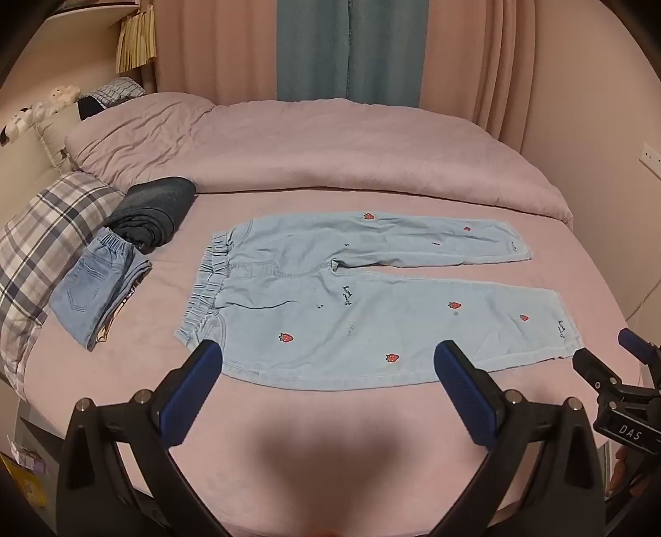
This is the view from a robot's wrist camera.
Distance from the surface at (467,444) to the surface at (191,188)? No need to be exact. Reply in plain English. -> Measured point to point, the surface at (191,188) and the surface at (467,444) are 0.70 m apart.
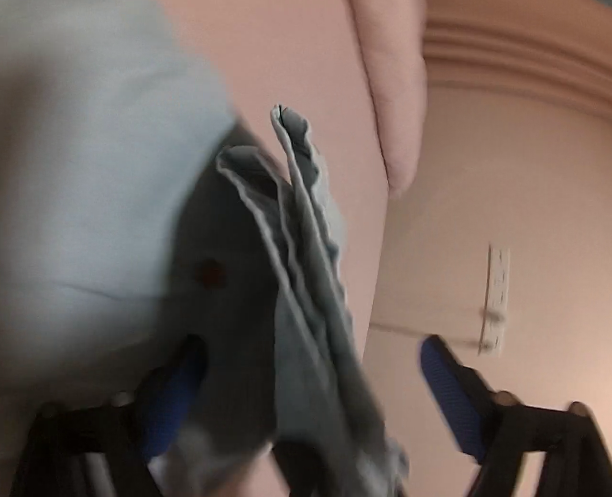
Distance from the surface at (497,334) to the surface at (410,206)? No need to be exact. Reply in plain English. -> Measured point to point, the surface at (410,206) and the surface at (497,334) are 0.64 m apart.
